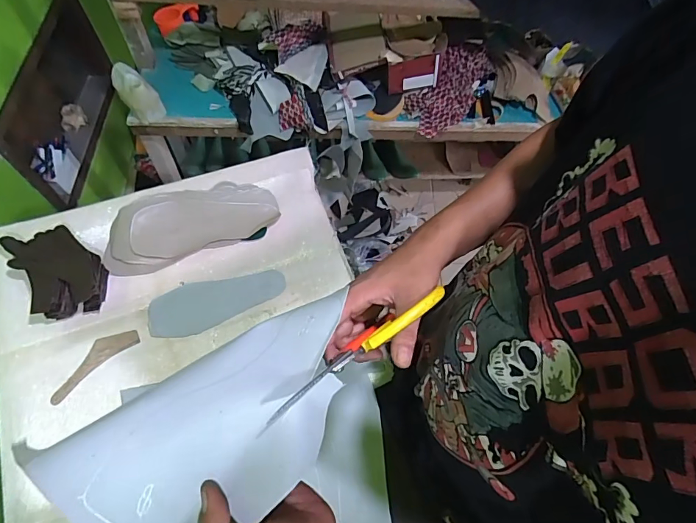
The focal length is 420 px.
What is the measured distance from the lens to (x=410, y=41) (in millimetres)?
1053

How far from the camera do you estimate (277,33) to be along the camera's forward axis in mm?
1017

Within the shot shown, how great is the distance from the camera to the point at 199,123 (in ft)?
3.458

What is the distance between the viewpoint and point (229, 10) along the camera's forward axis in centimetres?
106.7

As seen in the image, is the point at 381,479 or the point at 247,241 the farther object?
the point at 247,241

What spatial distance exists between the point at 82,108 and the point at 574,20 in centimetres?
147.2

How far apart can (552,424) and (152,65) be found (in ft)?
4.031

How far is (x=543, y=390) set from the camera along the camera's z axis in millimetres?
296

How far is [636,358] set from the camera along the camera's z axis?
0.230 m

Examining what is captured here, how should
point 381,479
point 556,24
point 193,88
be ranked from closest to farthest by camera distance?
point 381,479 < point 556,24 < point 193,88

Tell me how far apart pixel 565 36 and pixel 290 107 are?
67.3cm

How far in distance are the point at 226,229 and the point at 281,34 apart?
55.1 centimetres

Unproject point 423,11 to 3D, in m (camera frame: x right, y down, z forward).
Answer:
(0.171, -0.567, 0.954)

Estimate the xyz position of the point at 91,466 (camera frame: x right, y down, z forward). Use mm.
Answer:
(-175, 140, 287)

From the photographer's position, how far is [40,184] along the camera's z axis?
1.169m

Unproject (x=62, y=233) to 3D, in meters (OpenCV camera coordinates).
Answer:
(-0.492, -0.049, 0.726)

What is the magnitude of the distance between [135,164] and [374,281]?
1546mm

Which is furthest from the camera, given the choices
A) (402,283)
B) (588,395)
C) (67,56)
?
(67,56)

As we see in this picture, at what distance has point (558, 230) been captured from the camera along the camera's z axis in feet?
0.951

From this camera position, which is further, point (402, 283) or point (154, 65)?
point (154, 65)

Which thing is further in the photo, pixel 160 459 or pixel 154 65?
pixel 154 65

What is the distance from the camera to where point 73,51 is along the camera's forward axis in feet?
4.528

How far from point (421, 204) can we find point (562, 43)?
2.478 ft
